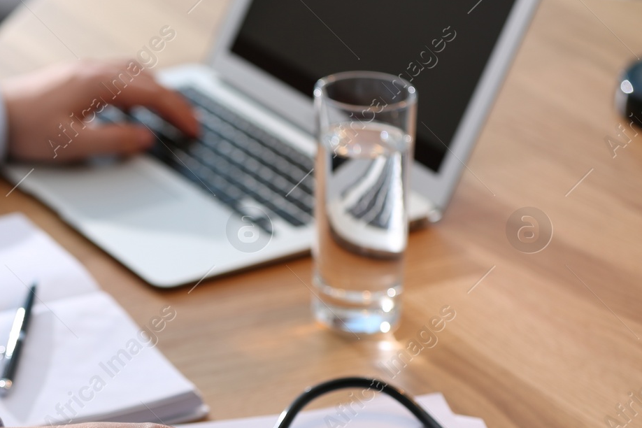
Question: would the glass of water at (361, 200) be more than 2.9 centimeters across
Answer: Yes

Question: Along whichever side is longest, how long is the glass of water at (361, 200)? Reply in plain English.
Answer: It's 16.4 centimeters long.

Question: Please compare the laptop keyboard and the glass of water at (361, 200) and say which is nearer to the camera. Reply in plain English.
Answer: The glass of water is in front.

